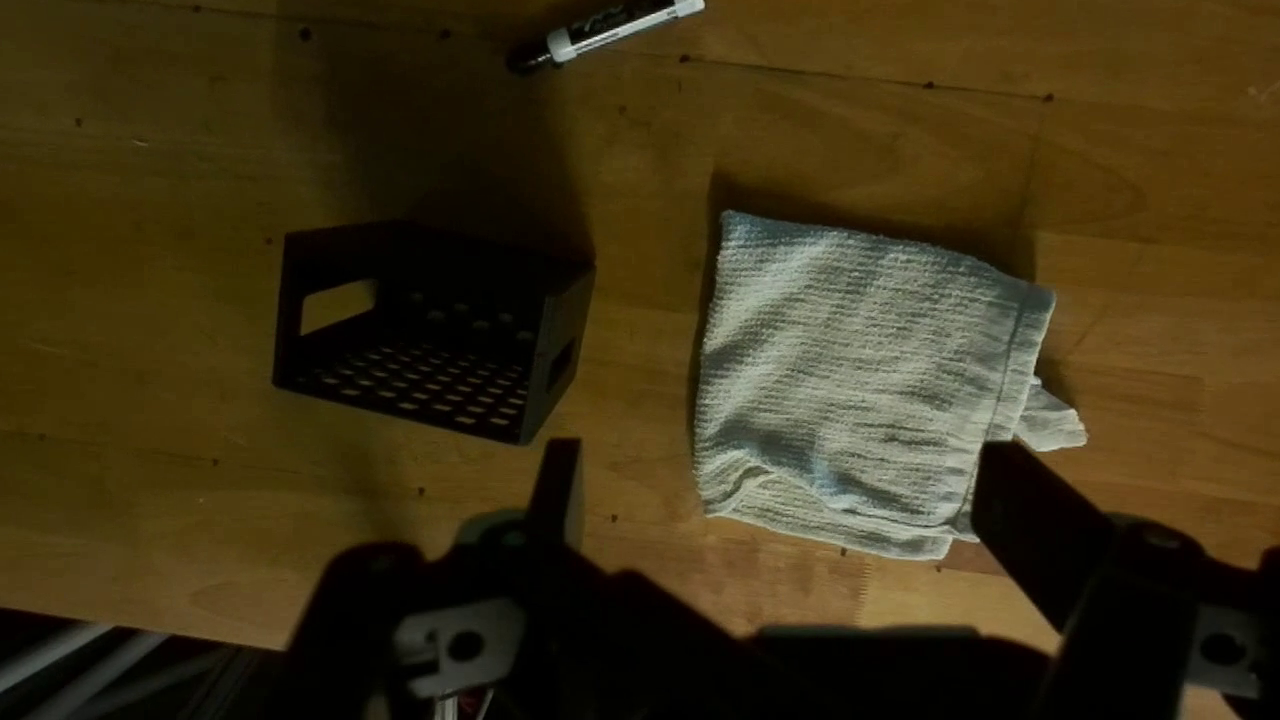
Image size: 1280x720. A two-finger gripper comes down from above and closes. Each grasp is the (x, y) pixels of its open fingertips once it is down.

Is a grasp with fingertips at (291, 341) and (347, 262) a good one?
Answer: No

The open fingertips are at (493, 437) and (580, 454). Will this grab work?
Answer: No

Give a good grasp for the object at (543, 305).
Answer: [[384, 221], [416, 300]]

